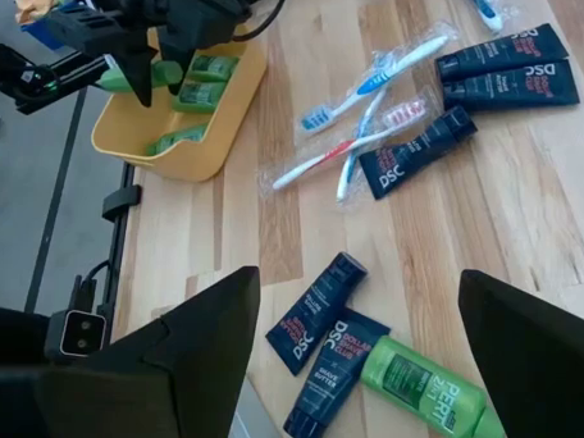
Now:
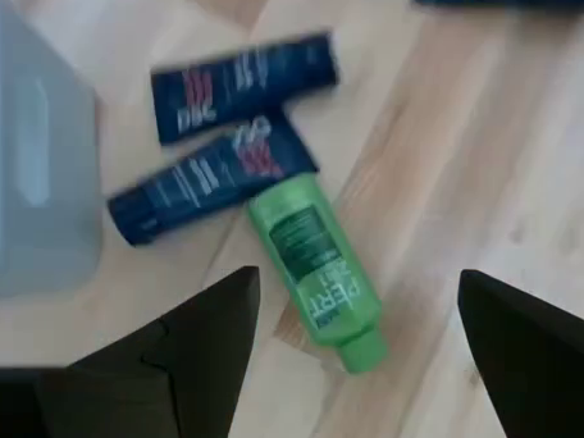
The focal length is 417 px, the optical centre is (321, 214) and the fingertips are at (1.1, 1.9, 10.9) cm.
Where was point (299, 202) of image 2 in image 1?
[388, 356]
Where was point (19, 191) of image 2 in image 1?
out of view
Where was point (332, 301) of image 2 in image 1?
[446, 406]
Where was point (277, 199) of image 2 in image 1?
[374, 362]
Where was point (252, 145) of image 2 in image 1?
[342, 340]
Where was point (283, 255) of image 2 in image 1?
[399, 396]
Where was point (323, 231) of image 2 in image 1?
[412, 364]
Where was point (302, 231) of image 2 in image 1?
[400, 372]
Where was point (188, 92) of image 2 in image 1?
[291, 334]
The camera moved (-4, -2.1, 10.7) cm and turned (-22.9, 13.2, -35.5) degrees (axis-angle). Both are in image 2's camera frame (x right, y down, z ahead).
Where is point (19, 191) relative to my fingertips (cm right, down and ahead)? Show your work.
Match in image 1: out of view, so can't triangulate
Estimated depth ≈ 15.7 cm
Right of the camera = (x - centre x) * depth / focal length = (19 - 321) * 15.7 / 417 = -11.4 cm
Down from the camera = (y - centre y) * depth / focal length = (191 - 214) * 15.7 / 417 = -0.9 cm
From the fingertips = (right, down, depth) - fingertips = (-11.4, -0.9, 15.7) - (1.1, 1.9, 10.9) = (-12.5, -2.8, 4.8) cm
Between the fingers? no
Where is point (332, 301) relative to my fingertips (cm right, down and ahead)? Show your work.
Match in image 1: (446, 406)
Lens distortion: small
Corrected for the turn = (446, 406) rotated by (22.9, -13.2, 35.5) degrees = (273, 239)
Parallax in y = 239 - 301 = -62 px
Pixels from centre = 239 - 214 = 25 px
Depth = (focal length * move down - pixels from centre * move ahead) / parallax = (417 * (-2.1) - 25 * 10.7) / (-62) = (-875.7 - 267.5) / (-62) = -1143.2 / (-62) = 18.4 cm
Right of the camera = (x - centre x) * depth / focal length = (332 - 321) * 18.4 / 417 = 0.5 cm
Down from the camera = (y - centre y) * depth / focal length = (301 - 214) * 18.4 / 417 = 3.8 cm
From the fingertips = (right, down, depth) - fingertips = (0.5, 3.8, 18.4) - (1.1, 1.9, 10.9) = (-0.6, 1.9, 7.5) cm
Between the fingers? no
